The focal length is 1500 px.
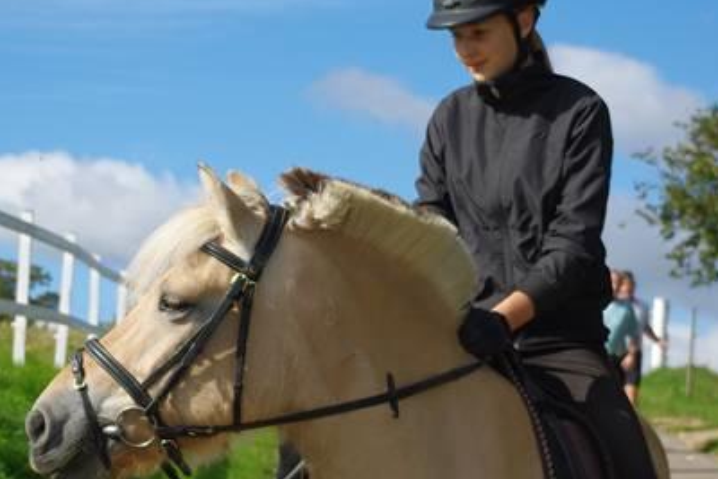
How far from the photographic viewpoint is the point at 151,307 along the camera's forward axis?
375cm

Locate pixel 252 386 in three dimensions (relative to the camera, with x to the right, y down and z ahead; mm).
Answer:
(-266, 367, 3735)

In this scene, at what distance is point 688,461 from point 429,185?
15069mm

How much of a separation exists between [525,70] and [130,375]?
1636mm

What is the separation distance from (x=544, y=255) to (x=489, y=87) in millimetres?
609

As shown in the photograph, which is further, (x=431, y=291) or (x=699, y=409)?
(x=699, y=409)

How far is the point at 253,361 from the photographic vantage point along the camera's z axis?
12.3 ft

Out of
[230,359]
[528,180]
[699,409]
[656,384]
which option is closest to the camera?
[230,359]

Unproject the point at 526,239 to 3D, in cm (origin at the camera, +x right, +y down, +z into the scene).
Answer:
(50, 0, 446)

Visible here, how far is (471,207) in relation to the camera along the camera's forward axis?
459 centimetres

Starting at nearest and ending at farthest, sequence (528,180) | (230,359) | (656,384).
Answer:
(230,359) < (528,180) < (656,384)

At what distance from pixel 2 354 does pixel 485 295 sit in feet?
31.9

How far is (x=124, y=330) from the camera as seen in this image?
3.75 meters

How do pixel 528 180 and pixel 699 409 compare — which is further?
pixel 699 409

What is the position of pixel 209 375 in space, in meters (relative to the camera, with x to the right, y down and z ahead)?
(-0.37, 0.34, 3.71)

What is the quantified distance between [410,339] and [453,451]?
0.32 meters

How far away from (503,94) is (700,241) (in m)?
33.6

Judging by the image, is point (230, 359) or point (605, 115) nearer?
point (230, 359)

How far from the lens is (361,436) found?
3898mm

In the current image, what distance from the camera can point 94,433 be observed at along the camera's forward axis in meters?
3.65

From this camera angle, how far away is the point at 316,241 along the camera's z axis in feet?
12.7

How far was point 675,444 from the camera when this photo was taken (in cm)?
2135

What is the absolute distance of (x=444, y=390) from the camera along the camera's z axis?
4.03 meters
